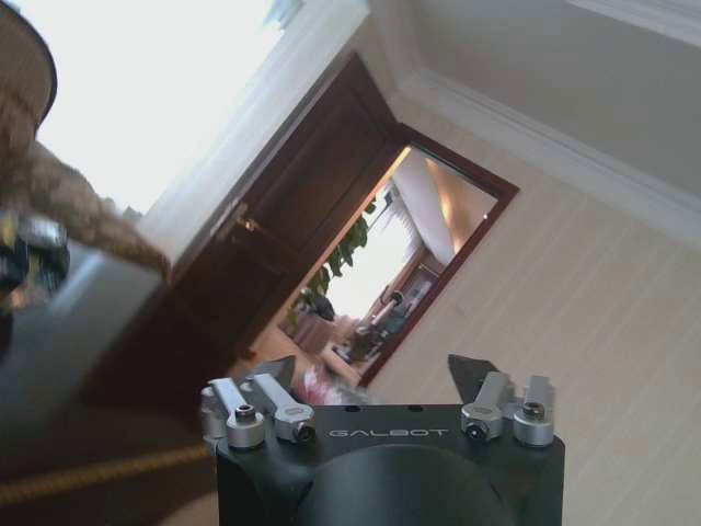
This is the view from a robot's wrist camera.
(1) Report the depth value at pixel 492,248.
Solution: 248.8cm
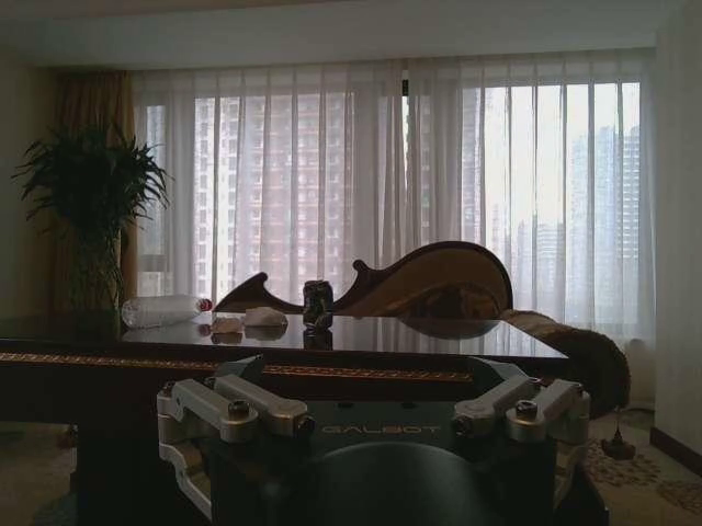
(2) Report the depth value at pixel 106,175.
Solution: 228.8cm
